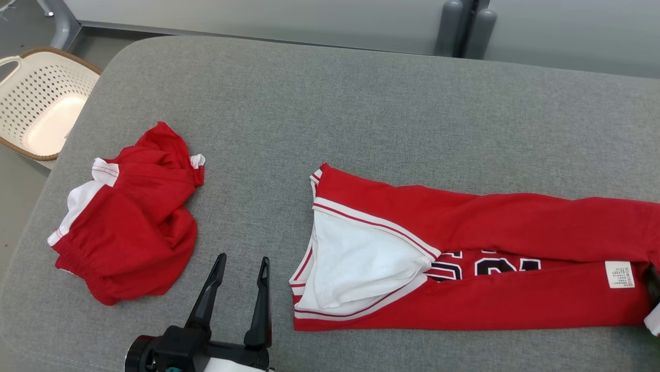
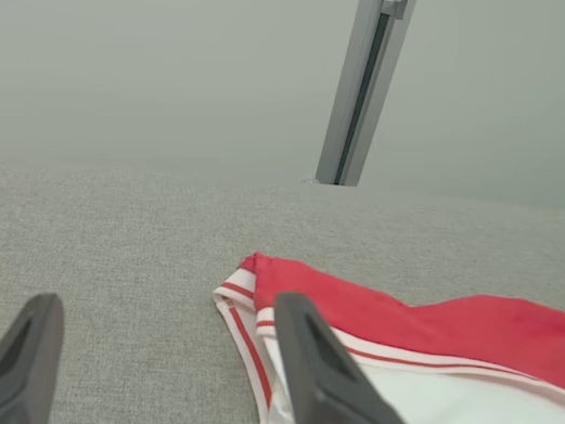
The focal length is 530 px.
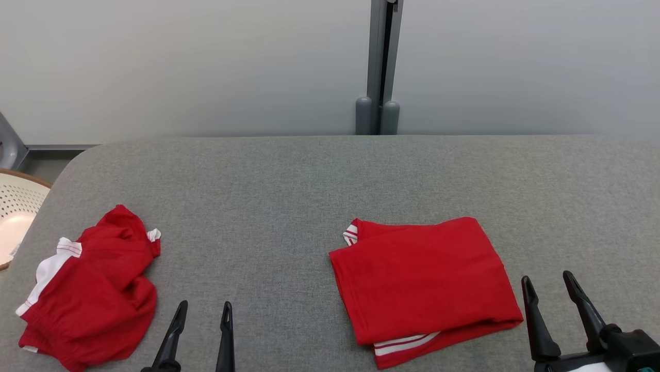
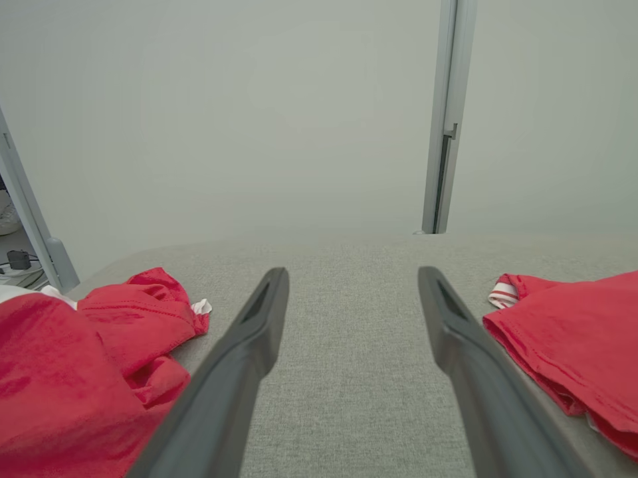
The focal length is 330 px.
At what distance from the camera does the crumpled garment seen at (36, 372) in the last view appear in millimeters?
about 203 millimetres

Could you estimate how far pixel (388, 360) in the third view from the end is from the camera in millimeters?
about 239 millimetres

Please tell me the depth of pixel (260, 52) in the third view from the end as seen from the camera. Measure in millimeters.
about 751 millimetres

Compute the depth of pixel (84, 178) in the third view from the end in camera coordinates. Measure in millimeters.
about 421 millimetres

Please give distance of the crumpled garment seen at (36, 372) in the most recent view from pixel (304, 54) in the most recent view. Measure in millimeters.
about 696 millimetres

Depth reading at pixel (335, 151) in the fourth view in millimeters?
about 780 millimetres

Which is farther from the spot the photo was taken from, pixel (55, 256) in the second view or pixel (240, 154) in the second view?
pixel (240, 154) in the second view

